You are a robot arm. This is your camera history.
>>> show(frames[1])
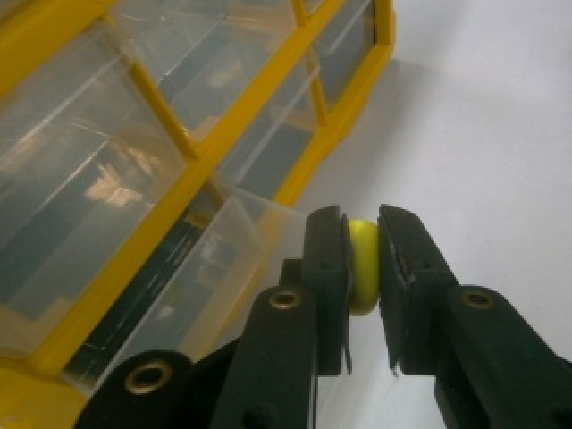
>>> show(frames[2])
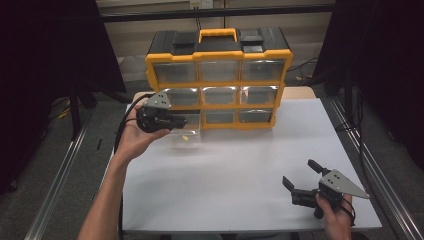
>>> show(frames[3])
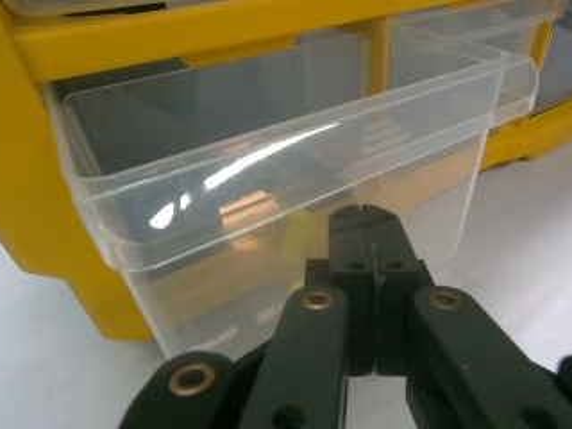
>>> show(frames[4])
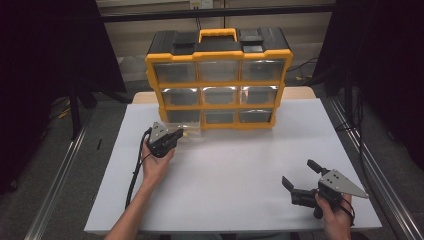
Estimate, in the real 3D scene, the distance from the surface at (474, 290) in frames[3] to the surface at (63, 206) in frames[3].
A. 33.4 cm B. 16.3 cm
B.
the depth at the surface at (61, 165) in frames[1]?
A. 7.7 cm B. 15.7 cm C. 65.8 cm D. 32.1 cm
B.
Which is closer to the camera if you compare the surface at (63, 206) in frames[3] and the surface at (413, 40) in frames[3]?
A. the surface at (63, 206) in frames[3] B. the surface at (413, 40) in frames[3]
A.
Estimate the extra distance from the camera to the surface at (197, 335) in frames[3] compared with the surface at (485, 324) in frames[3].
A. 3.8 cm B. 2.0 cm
A.
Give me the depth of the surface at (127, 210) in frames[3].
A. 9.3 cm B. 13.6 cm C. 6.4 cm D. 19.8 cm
C.
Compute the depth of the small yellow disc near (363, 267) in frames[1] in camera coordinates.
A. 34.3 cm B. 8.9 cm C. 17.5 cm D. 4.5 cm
B.
